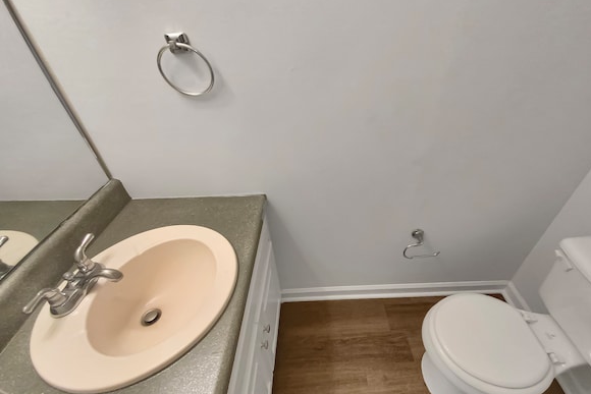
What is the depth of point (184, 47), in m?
0.713
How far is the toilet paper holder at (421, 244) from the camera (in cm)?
128.8
